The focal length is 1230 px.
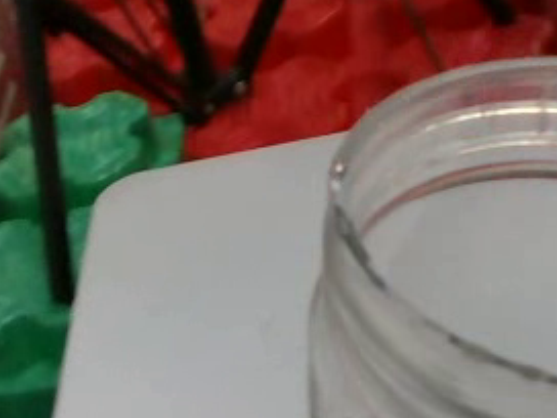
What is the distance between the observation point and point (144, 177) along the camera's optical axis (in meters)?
0.760

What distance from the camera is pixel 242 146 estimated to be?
879mm

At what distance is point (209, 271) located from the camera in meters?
0.665

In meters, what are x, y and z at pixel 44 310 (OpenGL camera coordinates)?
(-0.147, -0.063, -0.770)

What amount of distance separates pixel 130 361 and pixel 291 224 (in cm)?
12.6

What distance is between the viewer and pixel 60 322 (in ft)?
2.509

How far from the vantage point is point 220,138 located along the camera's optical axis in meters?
0.889

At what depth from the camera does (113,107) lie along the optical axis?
0.948 m

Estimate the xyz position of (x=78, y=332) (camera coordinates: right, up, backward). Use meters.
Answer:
(-0.105, -0.065, -0.647)

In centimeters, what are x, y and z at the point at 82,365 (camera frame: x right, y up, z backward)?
(-10.0, -8.0, -62.4)

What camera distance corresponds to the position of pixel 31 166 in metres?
0.903

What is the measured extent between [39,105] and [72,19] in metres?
0.059

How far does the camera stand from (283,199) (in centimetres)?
70.5

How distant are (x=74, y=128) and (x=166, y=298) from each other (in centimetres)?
31.0

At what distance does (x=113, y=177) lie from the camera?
89.2 cm
